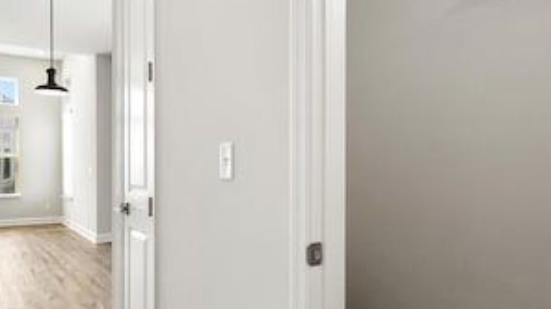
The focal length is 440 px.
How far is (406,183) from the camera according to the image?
1.96m

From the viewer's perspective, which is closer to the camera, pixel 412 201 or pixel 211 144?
pixel 211 144

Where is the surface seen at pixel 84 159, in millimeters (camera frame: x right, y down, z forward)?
(-2973, 85, 6532)

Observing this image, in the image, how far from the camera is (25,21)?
520cm

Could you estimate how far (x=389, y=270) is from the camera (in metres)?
2.01

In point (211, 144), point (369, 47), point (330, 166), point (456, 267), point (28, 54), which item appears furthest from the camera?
point (28, 54)

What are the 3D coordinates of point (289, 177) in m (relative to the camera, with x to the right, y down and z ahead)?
(0.03, 0.06, 1.10)

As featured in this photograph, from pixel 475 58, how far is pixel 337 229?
1033mm

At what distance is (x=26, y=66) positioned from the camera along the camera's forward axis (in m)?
7.11

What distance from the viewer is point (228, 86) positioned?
138 centimetres

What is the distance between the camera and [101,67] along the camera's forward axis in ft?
20.8

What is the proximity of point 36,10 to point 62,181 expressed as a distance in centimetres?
354

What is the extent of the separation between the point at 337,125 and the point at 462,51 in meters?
0.96

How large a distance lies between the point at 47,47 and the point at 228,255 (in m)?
6.36

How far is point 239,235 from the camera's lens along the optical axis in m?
1.31

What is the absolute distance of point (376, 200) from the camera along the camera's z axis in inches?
81.7

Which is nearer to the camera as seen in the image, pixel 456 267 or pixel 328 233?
pixel 328 233

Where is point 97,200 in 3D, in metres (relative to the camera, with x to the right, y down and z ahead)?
(-2.54, 0.66, 5.99)

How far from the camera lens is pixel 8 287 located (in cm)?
382

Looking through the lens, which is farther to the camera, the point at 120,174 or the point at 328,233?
the point at 120,174

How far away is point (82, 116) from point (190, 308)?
586 cm

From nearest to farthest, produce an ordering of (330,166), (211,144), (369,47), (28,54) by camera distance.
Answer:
(330,166), (211,144), (369,47), (28,54)

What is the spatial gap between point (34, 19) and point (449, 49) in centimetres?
508
